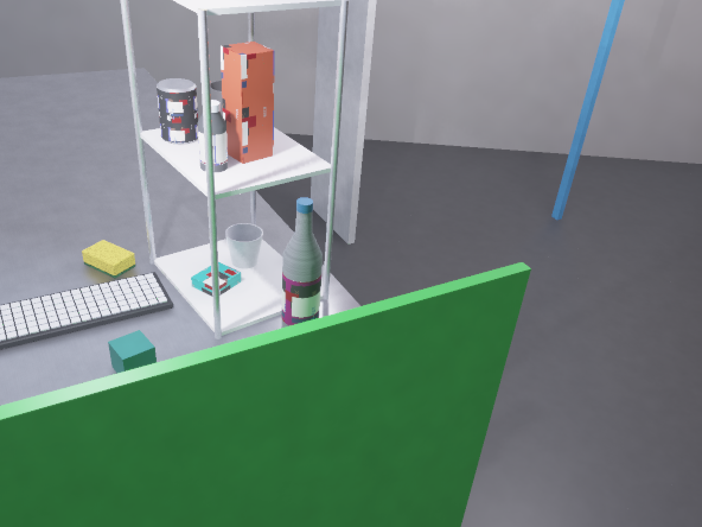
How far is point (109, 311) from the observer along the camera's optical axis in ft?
4.44

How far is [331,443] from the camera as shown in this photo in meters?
0.95

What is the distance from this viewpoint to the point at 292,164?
1.30 m

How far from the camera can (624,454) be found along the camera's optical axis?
6.749 feet

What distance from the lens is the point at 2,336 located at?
126.7 cm

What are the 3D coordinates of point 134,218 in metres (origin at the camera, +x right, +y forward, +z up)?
(-0.546, 1.703, 0.111)

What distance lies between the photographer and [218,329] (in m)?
1.32

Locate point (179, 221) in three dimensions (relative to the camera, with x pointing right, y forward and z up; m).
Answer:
(-0.435, 1.710, 0.106)

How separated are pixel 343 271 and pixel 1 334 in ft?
5.47

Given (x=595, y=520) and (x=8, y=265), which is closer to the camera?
(x=8, y=265)

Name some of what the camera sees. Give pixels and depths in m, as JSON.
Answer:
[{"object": "bottle", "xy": [218, 139], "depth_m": 1.213}, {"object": "cube", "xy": [132, 351], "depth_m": 1.192}, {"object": "cup", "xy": [244, 251], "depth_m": 1.499}]

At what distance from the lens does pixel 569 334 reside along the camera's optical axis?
2.56 meters

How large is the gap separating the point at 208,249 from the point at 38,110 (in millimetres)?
1060

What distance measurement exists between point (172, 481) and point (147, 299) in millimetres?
639

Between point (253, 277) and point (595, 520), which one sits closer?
point (253, 277)

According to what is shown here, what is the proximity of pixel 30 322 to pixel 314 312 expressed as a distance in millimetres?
552

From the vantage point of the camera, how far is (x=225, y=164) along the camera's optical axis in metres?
1.25
